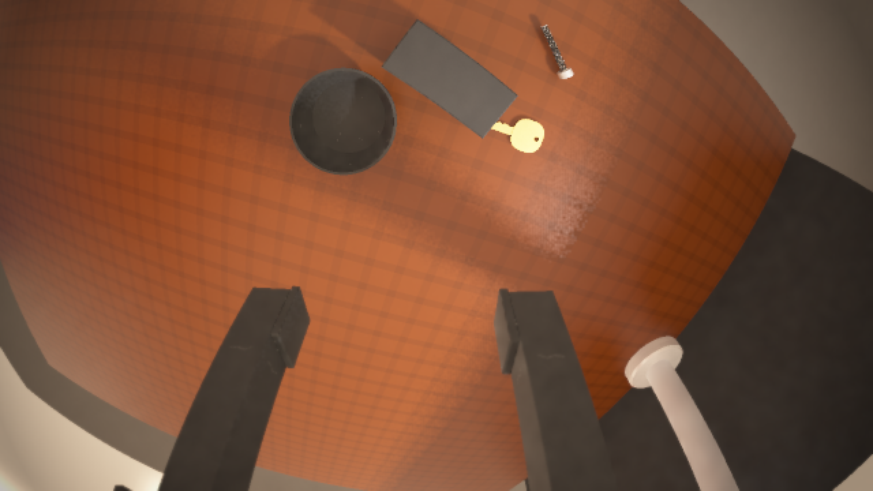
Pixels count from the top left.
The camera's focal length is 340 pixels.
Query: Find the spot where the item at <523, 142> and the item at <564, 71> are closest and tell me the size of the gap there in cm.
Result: 3.8 cm.
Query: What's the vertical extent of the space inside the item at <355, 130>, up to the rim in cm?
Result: 2.4 cm.
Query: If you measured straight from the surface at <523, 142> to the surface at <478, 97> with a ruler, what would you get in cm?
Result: 7.2 cm.
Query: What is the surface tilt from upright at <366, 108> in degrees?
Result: 90°.
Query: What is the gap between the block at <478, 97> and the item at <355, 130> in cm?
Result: 0.9 cm.
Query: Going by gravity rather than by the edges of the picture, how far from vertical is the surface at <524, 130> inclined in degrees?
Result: 89°.
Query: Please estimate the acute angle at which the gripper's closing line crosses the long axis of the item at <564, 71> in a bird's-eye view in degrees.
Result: 61°.
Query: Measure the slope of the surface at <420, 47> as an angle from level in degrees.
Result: 0°.
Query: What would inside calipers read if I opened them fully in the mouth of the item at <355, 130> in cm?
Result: 7.0 cm.
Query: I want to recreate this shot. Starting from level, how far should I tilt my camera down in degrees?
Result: 60°.
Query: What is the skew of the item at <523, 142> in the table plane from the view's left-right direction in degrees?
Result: 17°.
